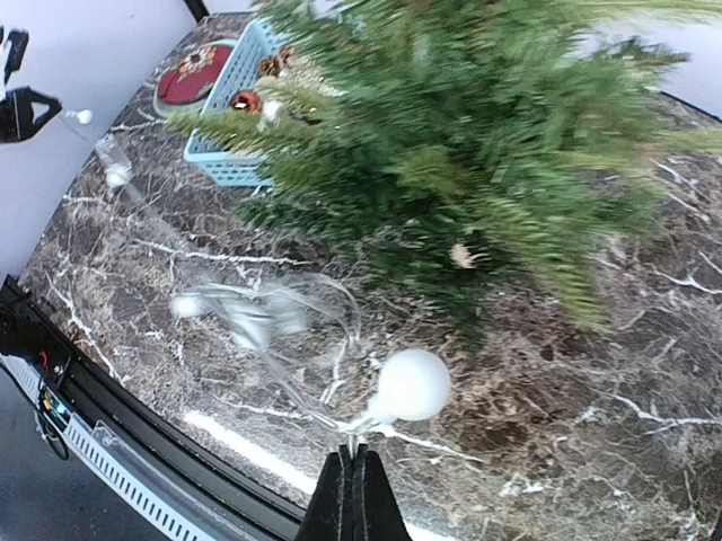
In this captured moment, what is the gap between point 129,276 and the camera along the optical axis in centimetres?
47.9

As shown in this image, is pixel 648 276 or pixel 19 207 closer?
pixel 648 276

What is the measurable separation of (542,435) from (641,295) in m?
0.192

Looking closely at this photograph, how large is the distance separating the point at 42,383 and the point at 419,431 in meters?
0.548

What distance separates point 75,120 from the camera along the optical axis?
1.936ft

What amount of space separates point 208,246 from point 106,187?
0.898ft

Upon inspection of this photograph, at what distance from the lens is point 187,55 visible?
0.608 metres

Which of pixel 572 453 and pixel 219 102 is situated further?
pixel 219 102

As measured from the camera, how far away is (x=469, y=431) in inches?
13.30

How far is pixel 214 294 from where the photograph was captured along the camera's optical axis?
1.447 ft

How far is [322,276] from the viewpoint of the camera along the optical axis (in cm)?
42.4

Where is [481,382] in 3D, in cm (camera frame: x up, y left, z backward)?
(-10.9, -12.7, -35.3)

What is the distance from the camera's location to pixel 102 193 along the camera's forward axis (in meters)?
0.556

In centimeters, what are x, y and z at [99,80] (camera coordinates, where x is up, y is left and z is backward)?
(38.7, 50.9, -60.4)

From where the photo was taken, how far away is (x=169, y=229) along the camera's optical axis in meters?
0.492

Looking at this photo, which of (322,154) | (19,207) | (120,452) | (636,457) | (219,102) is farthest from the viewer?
(19,207)

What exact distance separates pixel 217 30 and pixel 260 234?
535 mm
